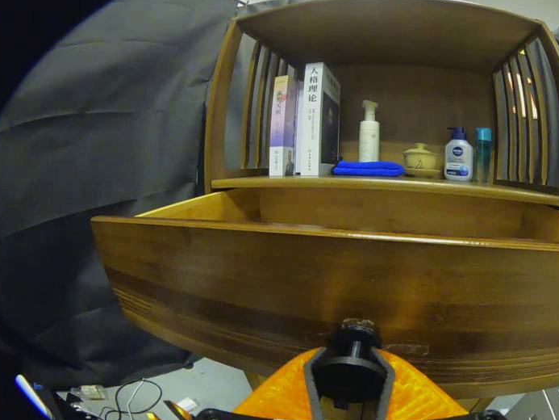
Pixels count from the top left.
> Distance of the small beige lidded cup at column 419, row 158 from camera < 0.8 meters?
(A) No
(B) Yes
B
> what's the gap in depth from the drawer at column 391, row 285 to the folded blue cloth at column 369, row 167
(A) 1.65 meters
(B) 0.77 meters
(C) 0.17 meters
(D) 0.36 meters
D
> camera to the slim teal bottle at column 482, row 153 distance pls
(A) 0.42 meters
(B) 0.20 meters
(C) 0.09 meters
A
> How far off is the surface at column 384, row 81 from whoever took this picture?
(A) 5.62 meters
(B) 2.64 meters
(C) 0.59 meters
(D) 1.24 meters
C
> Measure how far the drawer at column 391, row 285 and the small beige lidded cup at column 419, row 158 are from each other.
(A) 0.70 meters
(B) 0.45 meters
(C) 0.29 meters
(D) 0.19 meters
B
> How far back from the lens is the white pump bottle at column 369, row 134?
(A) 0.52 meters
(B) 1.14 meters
A
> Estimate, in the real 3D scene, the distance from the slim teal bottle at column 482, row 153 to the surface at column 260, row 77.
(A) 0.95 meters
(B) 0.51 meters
B
